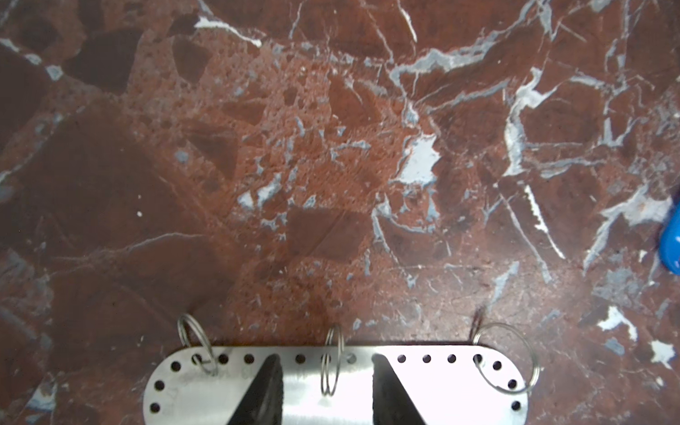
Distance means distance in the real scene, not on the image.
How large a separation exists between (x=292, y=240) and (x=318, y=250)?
0.036ft

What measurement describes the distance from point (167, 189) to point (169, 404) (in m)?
0.08

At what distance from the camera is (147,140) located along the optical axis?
0.12m

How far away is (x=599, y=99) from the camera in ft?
0.42

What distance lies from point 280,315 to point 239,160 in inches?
2.37

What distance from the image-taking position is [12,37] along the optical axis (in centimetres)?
11.1

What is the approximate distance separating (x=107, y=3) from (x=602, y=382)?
246 millimetres

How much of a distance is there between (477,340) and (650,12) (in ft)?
0.47

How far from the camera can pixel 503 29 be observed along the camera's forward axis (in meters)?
0.12

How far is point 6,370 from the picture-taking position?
0.381 ft

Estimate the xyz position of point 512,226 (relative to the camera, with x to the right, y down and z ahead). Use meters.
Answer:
(0.070, 0.005, 0.127)

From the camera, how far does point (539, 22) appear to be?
0.12m

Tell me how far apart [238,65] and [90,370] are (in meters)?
0.13

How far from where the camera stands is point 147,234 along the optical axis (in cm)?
11.8

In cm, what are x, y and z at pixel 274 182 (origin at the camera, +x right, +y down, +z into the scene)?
(-2.6, -1.1, 12.0)

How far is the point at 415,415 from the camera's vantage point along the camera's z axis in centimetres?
7.1

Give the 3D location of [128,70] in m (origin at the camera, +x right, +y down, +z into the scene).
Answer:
(-0.084, -0.053, 0.115)

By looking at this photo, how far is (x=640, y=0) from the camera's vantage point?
0.417 ft
